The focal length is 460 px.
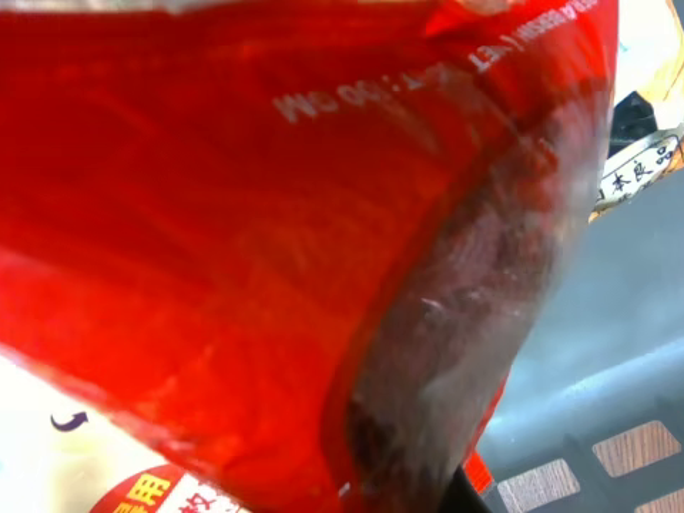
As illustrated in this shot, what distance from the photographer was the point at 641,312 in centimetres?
15.4

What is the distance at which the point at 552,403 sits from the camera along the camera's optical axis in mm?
169

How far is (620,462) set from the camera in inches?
6.06

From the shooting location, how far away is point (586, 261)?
0.470 feet

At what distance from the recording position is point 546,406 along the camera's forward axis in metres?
0.17

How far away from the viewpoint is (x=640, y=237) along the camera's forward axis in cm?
14.1

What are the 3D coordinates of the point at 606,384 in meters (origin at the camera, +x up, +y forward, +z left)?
(-0.048, 0.166, -0.100)

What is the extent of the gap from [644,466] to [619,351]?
0.130ft

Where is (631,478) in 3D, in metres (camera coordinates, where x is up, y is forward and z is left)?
(-0.076, 0.149, -0.099)

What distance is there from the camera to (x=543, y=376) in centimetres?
16.3

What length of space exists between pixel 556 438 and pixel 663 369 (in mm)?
48

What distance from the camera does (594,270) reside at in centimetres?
14.5

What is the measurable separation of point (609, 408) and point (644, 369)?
20mm

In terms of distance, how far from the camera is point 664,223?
0.14 m

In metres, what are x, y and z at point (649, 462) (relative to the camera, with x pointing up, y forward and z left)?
(-0.071, 0.150, -0.106)
